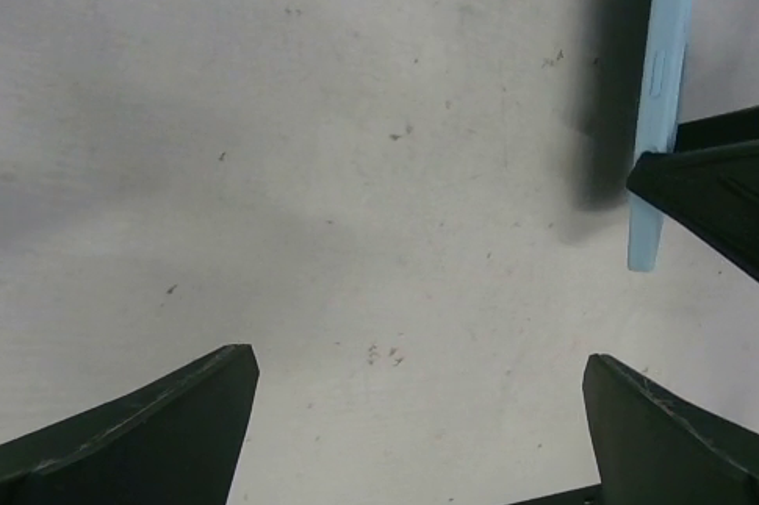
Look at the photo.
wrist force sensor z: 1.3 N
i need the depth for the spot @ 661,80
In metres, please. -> 0.239m
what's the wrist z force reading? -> 1.3 N
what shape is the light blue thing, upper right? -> long and thin
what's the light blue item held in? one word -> Gripper
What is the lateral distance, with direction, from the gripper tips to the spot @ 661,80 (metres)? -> right by 0.090m
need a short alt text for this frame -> Black gripper holding a pale blue object over a speckled pale surface
